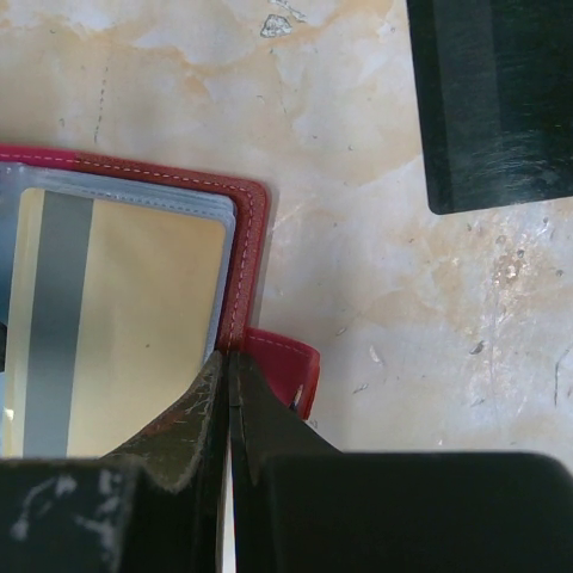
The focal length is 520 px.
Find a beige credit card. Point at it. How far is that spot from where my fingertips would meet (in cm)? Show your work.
Where the fingertips would meet: at (232, 361), depth ≈ 14.9 cm
Beige credit card: at (117, 281), depth ≈ 14.9 cm
Forward = object depth - fingertip depth = 14.9 - 14.9 = 0.0 cm
Right of the fingertips ≈ -3.3 cm
Down from the fingertips ≈ -2.3 cm
Straight-line distance = √(forward² + right² + down²) = √(0.0² + (-3.3)² + (-2.3)²) = 4.0 cm
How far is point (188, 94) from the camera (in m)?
0.14
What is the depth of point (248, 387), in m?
0.11
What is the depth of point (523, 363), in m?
0.14
